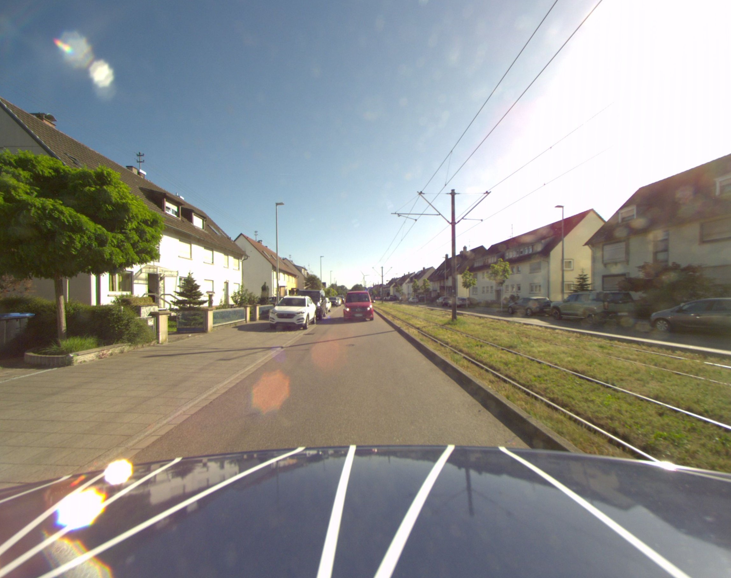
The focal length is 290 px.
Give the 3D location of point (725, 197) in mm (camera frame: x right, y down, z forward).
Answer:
(22579, -5684, 19632)

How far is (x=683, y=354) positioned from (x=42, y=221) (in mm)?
14731

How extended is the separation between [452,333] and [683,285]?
14574 mm

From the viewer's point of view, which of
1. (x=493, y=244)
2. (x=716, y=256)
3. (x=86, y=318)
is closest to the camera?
(x=86, y=318)

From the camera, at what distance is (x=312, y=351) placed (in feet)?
29.9

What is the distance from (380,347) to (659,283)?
20.2 meters

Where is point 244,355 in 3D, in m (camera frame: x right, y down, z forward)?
(-3.56, 1.95, 8.26)

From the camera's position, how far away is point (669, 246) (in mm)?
22312

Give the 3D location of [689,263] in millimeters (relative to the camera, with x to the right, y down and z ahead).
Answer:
(22126, -1667, 21057)

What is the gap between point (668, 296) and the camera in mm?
16244

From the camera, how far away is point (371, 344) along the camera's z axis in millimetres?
9795

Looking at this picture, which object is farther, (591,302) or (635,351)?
(591,302)

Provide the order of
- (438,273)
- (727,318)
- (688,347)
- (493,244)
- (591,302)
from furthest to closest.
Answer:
(438,273) > (493,244) > (591,302) > (727,318) > (688,347)

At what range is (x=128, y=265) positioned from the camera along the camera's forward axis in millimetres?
6780

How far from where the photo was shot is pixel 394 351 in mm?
8385

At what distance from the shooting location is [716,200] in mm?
20175

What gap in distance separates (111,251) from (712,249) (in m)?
31.0

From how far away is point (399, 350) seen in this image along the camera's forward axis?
27.8ft

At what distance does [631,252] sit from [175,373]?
32.7 m

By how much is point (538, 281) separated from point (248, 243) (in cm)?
3969

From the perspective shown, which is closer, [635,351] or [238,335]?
[635,351]

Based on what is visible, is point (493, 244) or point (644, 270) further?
point (493, 244)

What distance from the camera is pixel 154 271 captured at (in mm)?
16897
